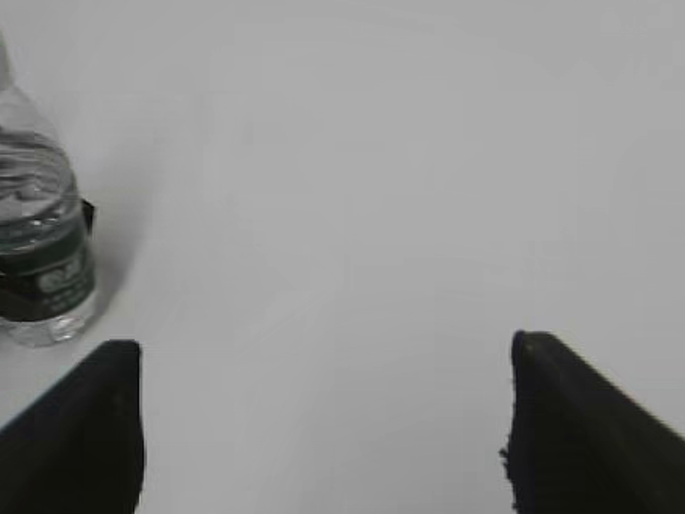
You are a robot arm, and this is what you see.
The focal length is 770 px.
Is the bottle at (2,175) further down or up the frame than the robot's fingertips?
Up.
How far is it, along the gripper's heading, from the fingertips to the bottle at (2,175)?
Approx. 23.5 cm.
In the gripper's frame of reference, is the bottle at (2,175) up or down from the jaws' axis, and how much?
Down: 4.7 cm.
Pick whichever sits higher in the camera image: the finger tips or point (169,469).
The finger tips.
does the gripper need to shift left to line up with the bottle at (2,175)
yes
